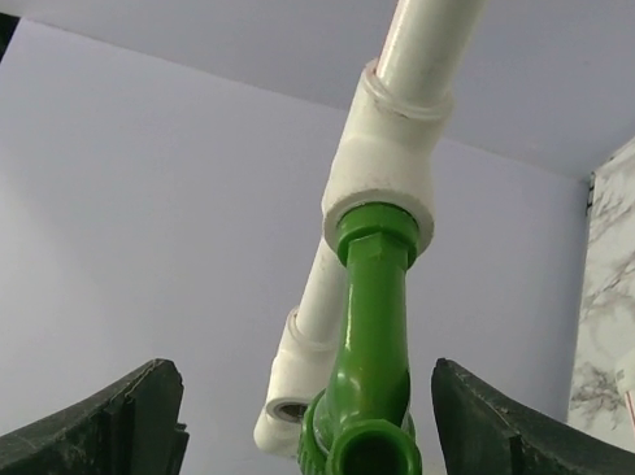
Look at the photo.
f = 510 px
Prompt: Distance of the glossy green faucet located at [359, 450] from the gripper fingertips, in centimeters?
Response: 3.6

